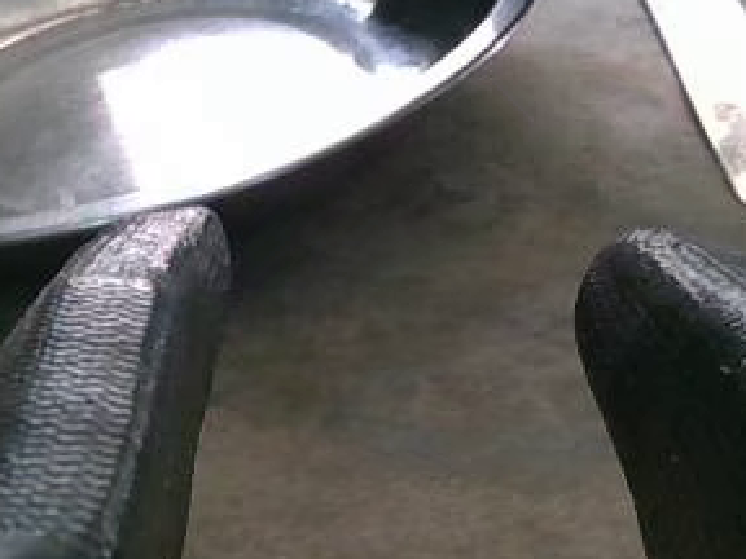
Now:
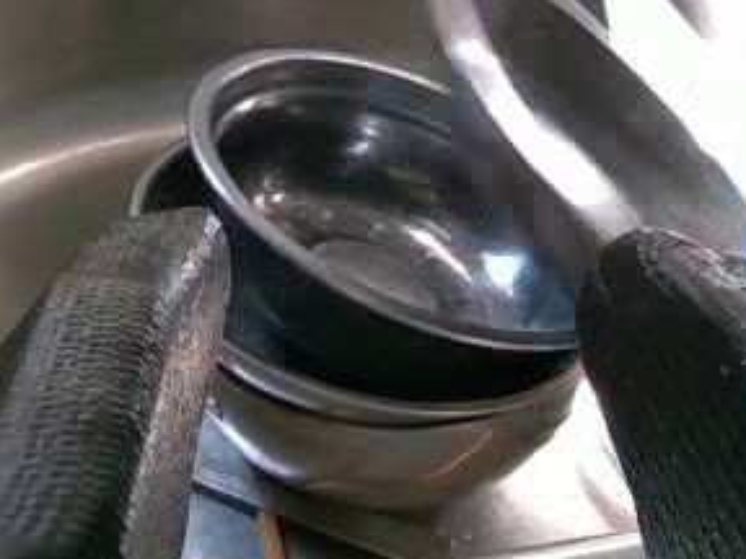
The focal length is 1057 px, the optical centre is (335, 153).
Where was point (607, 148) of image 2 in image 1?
out of view
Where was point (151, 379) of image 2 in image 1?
on the gripper
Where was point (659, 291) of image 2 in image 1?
on the gripper
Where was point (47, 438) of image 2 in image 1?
on the gripper
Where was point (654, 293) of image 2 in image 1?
on the gripper
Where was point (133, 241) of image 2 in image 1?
on the gripper
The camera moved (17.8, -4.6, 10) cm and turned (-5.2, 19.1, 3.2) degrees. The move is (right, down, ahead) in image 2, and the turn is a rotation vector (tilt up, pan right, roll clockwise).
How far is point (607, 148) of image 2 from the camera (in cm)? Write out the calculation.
Match in image 1: out of view, so can't triangulate
Depth ≈ 32.2 cm
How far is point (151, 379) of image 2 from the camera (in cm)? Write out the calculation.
Match in image 1: it moves with the camera, so can't triangulate
Depth ≈ 6.9 cm
